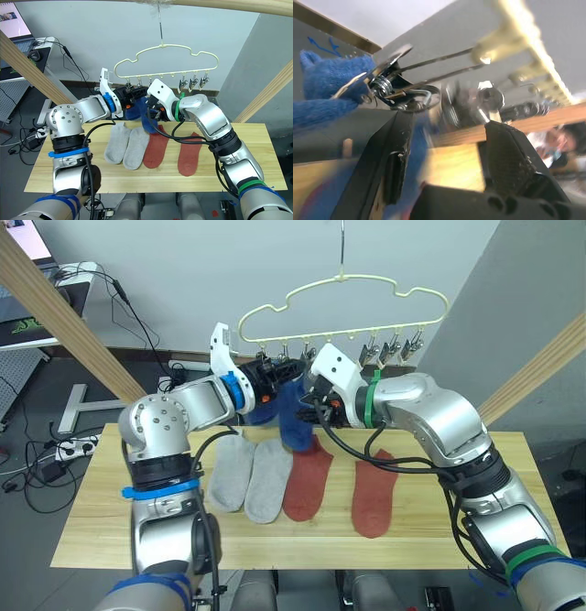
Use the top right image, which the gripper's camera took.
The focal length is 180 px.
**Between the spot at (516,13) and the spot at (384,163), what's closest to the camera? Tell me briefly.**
Looks like the spot at (384,163).

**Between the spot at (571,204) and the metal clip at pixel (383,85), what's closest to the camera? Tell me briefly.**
Looks like the spot at (571,204).

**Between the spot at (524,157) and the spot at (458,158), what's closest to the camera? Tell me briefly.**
Looks like the spot at (524,157).

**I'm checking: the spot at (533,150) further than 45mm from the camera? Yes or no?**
yes

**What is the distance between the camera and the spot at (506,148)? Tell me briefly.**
Its depth is about 79mm.

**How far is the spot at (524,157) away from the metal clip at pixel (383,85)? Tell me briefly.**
I get 90mm.

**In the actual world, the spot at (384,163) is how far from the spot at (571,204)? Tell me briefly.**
The distance is about 58mm.

